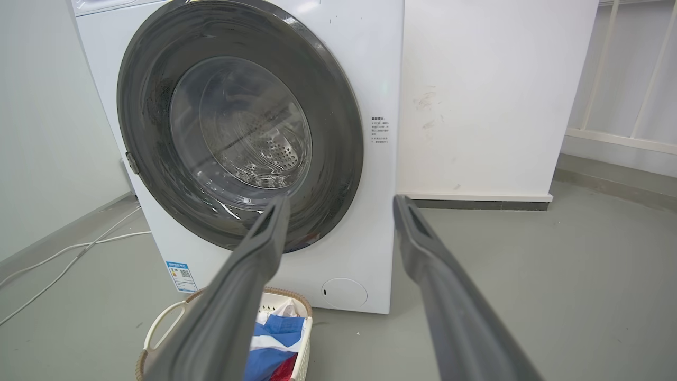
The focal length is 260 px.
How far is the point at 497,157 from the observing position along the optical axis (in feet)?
3.353

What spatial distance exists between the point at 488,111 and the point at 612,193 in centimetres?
82.2

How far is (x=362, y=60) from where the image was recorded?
41.4 centimetres

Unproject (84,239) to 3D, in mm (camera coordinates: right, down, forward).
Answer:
(-1095, 223, 1104)

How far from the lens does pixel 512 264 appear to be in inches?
32.36

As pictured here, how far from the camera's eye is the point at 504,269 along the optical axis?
2.649ft

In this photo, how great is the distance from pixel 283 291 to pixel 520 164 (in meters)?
1.004

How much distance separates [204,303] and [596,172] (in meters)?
1.759

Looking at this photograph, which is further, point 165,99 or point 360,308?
point 360,308

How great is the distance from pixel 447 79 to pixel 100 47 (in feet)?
3.190

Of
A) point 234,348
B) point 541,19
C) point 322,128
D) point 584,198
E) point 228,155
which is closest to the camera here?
point 234,348

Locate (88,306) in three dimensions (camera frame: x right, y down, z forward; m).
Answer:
(-0.757, 0.361, 0.768)

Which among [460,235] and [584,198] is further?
[584,198]

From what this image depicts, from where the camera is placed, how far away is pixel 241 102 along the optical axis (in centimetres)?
50.2

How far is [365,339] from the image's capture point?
0.634 metres

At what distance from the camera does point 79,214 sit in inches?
43.57

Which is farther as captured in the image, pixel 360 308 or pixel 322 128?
pixel 360 308

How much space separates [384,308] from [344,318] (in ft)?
0.375

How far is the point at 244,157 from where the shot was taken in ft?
1.872

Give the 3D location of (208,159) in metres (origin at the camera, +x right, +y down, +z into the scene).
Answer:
(-0.287, -0.065, 0.585)

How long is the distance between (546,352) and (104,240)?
1.557 meters

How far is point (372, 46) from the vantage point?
1.324ft

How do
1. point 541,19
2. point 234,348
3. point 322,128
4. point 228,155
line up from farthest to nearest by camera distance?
1. point 541,19
2. point 228,155
3. point 322,128
4. point 234,348
